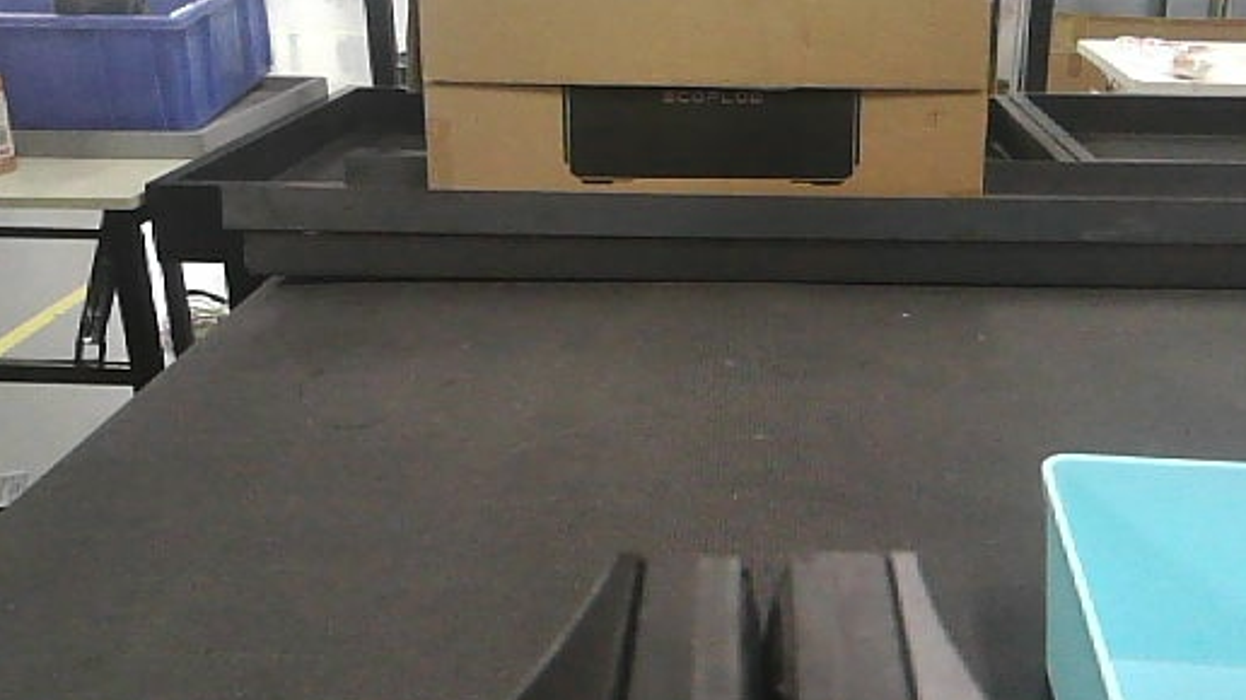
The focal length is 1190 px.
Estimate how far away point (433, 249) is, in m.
0.998
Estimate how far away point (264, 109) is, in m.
1.593
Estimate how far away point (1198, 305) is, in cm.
99.1
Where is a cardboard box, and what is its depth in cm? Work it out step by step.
Position in the image: (600, 54)
Opposite edges: (421, 53), (991, 61)
Size in the image = sqrt((991 - 421)**2 + (61 - 53)**2) = 570 px
Real size ~ 46.5 cm
Depth = focal length * real size / size in the image = 1190 * 46.5 / 570 = 97.1 cm
